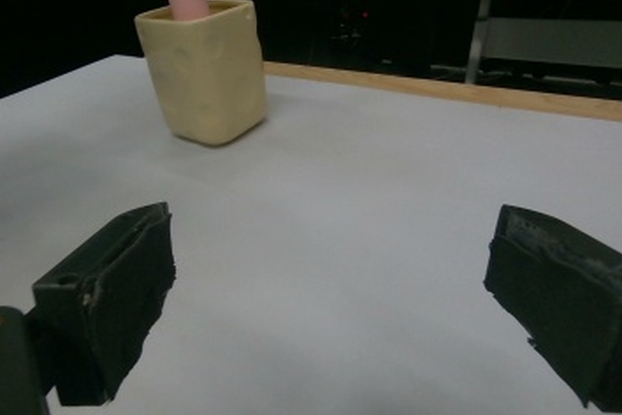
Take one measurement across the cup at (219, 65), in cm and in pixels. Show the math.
True size ≈ 10.0 cm
Edges: (152, 76), (263, 58)
Apparent size = √((263 − 152)² + (76 − 58)²) = 112 px
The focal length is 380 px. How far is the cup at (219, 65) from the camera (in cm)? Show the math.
Distance from the camera = focal length × true size / apparent size = 380 × 10.0 / 112 = 33.9 cm
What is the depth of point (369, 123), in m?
0.367
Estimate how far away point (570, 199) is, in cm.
25.3
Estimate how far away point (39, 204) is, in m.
0.311
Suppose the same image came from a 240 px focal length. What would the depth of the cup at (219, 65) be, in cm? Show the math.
Distance from the camera = focal length × true size / apparent size = 240 × 10.0 / 112 = 21.4 cm
